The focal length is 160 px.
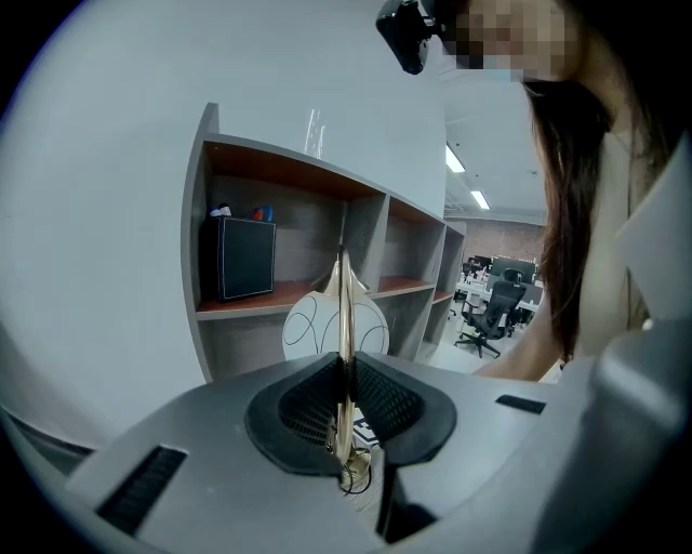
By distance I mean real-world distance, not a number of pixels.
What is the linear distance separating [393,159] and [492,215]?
15.998 ft

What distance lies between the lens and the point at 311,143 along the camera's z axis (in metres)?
0.305

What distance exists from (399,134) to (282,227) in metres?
0.512

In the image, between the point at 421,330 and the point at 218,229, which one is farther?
the point at 421,330

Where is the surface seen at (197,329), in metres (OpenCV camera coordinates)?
(-0.175, 0.064, 0.149)

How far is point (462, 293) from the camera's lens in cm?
339.2

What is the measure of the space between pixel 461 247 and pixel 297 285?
0.668 meters

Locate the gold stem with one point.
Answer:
[344, 313]

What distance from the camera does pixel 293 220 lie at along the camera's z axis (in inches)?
12.32

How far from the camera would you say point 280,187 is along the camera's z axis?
0.921 feet

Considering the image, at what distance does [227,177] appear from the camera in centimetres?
22.1

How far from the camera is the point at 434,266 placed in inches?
19.20

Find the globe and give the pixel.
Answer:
[308,326]

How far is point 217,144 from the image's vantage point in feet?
0.403

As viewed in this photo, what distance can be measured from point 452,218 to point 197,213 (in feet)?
18.614

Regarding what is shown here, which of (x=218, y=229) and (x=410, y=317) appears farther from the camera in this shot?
(x=410, y=317)

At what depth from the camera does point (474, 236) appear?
3922 mm

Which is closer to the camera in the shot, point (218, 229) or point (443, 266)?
point (218, 229)

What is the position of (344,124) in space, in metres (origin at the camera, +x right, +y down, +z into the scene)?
(-0.002, -0.388, 0.332)
